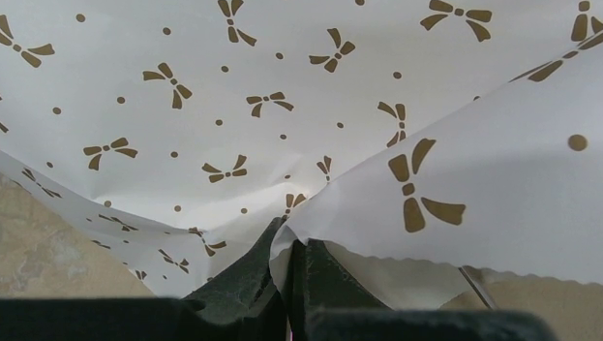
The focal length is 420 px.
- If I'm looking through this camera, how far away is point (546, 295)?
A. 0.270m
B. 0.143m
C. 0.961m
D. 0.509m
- A
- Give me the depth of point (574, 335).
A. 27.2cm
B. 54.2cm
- A
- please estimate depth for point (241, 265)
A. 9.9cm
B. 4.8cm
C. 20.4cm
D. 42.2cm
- A
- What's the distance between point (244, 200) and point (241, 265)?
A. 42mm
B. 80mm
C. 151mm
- B
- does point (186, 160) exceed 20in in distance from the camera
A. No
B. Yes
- A
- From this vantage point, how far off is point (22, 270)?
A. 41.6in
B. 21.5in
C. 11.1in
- C
